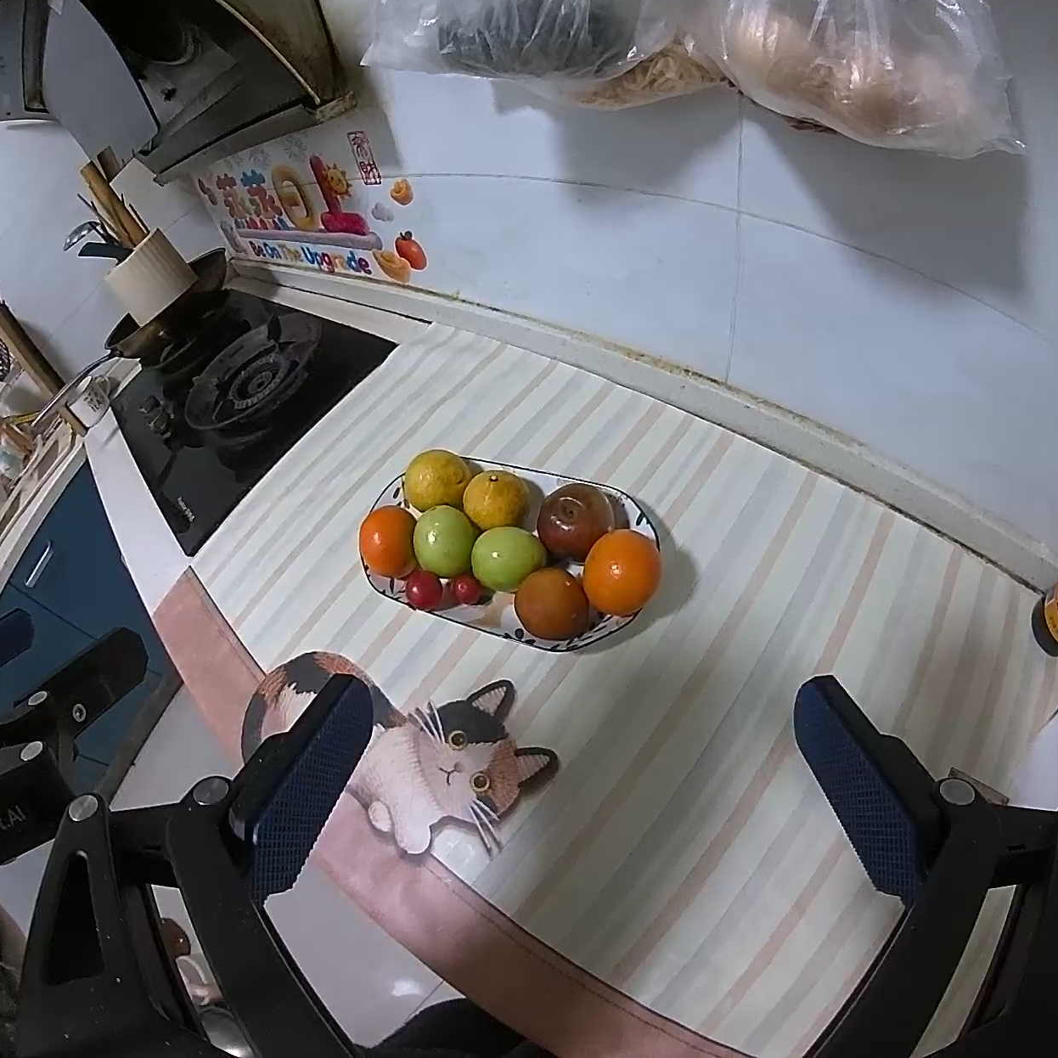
<question>Would the brown fruit at pixel (x=549, y=599) be too wide for fingers opened to 2 cm?</question>
<answer>yes</answer>
<question>Measured from the camera's view, what's the offset of the brown fruit at pixel (x=549, y=599) from the plate at pixel (x=498, y=619) in left/right, up/down and forward/back?</question>
<answer>4.6 cm right, 2.3 cm up, 4.5 cm back</answer>
<question>What should the robot do to move the brown fruit at pixel (x=549, y=599) to where the dark red apple at pixel (x=573, y=519) is? Give the distances along the camera's left/right, up/down and forward/back.</question>
<answer>1.7 cm right, 5.9 cm up, 3.1 cm forward</answer>
